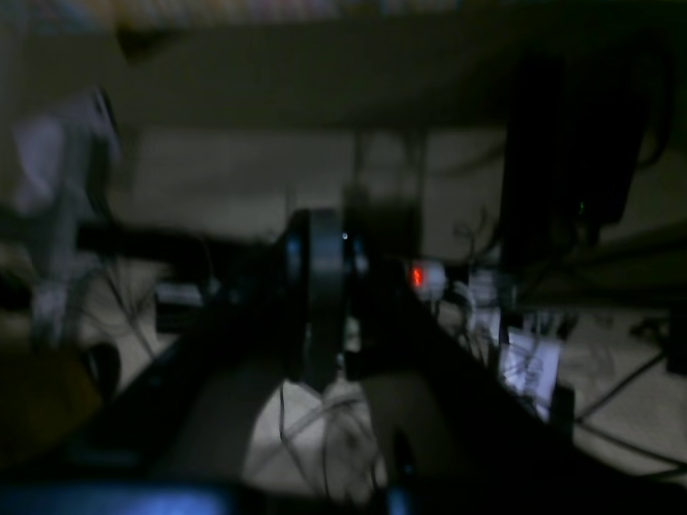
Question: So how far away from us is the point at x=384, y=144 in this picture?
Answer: 75.9 centimeters.

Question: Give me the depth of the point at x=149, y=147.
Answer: 82.5 centimeters.

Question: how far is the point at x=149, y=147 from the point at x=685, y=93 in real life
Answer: 97.6 centimeters.

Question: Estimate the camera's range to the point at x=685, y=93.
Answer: 67.8 centimeters.

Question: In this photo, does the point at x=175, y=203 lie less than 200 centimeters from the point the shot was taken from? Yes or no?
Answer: Yes.

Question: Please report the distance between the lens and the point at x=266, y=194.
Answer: 78.5 centimeters.

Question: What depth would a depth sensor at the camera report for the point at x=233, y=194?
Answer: 79.4 centimeters.

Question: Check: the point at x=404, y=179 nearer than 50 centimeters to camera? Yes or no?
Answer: No.

